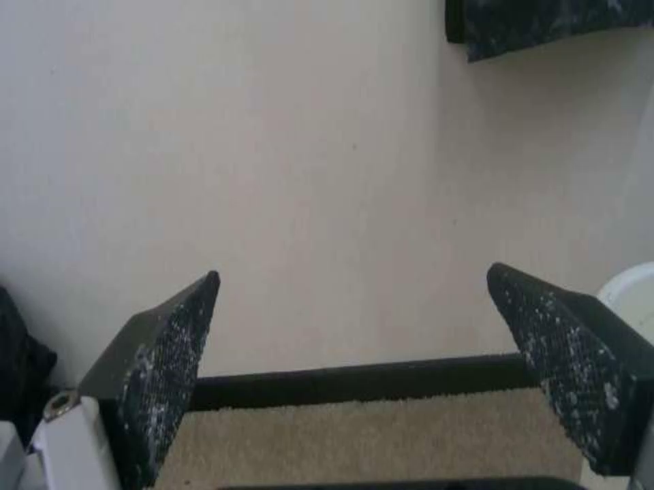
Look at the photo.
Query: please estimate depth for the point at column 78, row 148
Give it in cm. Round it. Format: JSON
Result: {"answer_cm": 44}
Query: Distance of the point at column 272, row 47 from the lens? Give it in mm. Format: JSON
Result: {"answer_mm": 390}
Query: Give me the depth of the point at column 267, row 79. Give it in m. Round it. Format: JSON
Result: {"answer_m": 0.40}
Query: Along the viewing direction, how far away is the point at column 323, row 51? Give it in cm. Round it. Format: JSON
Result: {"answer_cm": 39}
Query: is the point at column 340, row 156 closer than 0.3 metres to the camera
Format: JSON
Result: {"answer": false}
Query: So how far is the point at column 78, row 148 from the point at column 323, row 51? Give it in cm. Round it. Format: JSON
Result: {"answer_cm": 34}
